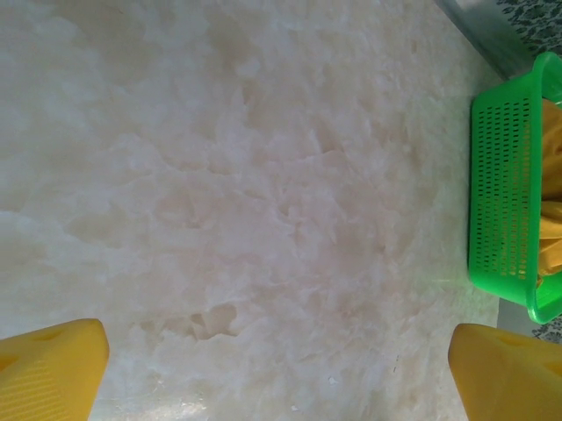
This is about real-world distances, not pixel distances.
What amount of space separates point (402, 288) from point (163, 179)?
1.060 feet

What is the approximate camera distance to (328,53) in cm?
33.8

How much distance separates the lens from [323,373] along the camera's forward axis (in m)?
0.343

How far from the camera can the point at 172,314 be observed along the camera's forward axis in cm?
24.6

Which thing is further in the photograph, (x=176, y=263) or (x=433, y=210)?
(x=433, y=210)

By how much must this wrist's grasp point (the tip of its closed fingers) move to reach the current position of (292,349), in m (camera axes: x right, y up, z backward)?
(0.015, -0.091, -0.224)

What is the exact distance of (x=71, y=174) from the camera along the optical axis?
205 millimetres

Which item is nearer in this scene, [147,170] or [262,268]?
[147,170]

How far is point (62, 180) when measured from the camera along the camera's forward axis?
0.664 feet

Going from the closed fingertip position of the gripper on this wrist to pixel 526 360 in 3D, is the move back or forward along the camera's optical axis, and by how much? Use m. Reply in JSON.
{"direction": "back", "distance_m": 0.024}

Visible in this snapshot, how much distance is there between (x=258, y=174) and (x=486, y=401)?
0.232m

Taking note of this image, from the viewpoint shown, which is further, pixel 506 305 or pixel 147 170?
pixel 506 305

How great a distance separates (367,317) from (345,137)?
0.656 feet

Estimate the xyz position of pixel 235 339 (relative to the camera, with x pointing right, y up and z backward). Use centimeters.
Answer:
(-3.2, -10.2, -27.9)

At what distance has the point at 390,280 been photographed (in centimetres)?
41.1

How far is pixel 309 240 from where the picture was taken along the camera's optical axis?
32.8 cm

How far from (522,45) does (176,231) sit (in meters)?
0.668

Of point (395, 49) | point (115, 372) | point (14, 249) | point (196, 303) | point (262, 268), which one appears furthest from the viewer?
point (395, 49)

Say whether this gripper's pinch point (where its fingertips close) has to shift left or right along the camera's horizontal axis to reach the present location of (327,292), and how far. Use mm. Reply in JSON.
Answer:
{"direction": "right", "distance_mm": 51}

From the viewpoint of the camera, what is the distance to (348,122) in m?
0.358

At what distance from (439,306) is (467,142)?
0.254 m

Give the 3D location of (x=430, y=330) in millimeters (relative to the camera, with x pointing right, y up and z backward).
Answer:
(215, -161, -474)

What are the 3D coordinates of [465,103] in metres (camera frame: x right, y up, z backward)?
(0.293, 0.170, -0.526)

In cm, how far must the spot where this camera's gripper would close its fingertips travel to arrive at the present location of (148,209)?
16.9

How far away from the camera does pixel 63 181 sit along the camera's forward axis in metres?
0.203

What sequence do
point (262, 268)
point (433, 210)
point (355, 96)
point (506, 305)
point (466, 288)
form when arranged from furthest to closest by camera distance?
point (506, 305) → point (466, 288) → point (433, 210) → point (355, 96) → point (262, 268)

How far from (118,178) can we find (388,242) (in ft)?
0.996
